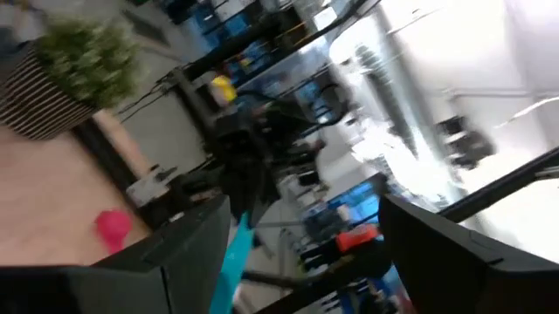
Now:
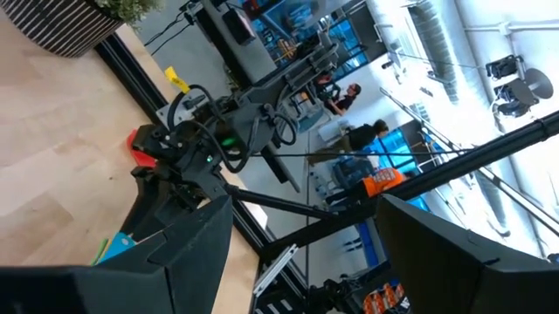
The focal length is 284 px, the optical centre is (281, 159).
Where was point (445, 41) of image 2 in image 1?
[401, 102]
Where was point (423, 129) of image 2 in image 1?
[388, 182]
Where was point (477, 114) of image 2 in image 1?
[435, 167]
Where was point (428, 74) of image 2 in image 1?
[388, 130]
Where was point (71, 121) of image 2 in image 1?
[37, 207]
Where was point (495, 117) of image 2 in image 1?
[452, 169]
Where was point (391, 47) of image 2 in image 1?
[353, 107]
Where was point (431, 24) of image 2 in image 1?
[387, 88]
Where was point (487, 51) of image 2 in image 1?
[437, 111]
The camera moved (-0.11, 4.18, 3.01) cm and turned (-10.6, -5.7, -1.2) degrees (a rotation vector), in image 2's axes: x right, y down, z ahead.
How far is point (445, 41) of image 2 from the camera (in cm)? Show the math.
Same point in image 1: (401, 102)
Lens distortion: small
Without the rotation = (401, 102) rotated by (10.6, 5.7, 1.2) degrees = (446, 43)
Disparity in y = 43 − 41 = 2 px, too small to triangulate
Depth by eye ≈ 362.5 cm
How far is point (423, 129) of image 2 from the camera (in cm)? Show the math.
Same point in image 1: (388, 182)
Lens distortion: small
Without the rotation = (388, 182) rotated by (10.6, 5.7, 1.2) degrees = (422, 132)
Disparity in y = 132 − 129 = 3 px, too small to triangulate
Depth by eye ≈ 479.4 cm
